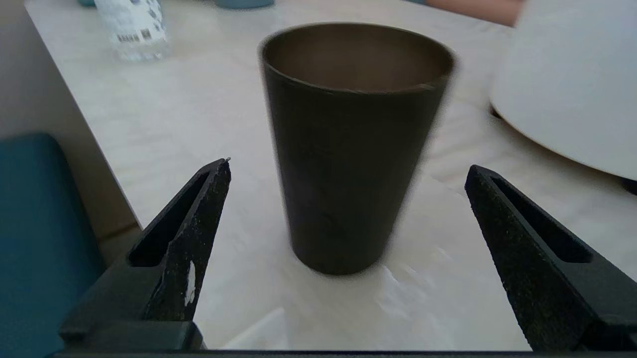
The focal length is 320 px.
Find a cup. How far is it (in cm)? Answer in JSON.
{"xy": [348, 149], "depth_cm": 13.1}
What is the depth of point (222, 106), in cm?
36.7
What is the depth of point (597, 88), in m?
0.231
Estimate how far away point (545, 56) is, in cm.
25.5
